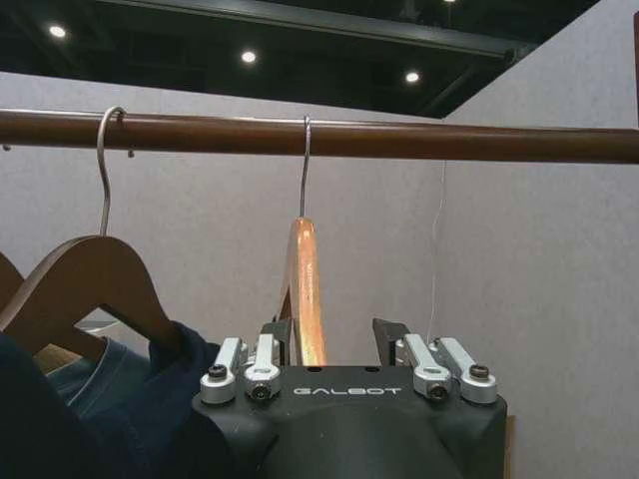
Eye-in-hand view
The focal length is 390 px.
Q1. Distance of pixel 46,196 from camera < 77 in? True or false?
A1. True

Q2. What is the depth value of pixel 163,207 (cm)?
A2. 91.2 cm or so.

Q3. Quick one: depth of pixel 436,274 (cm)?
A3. The depth is 103.9 cm.

